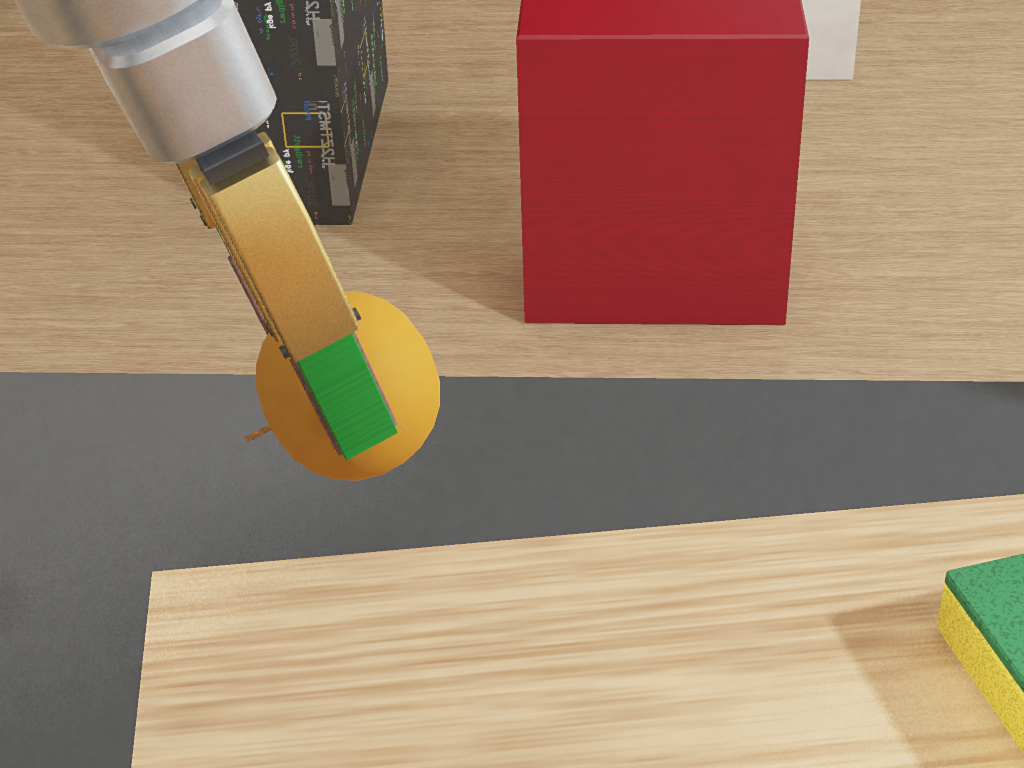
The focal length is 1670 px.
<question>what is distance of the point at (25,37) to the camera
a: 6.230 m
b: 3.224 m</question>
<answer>b</answer>
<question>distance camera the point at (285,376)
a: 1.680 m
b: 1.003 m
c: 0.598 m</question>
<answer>c</answer>
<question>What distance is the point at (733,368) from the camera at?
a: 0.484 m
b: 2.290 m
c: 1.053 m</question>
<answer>b</answer>
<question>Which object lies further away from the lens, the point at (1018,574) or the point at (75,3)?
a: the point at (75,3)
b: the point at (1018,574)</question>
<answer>b</answer>
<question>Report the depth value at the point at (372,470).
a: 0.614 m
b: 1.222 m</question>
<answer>a</answer>
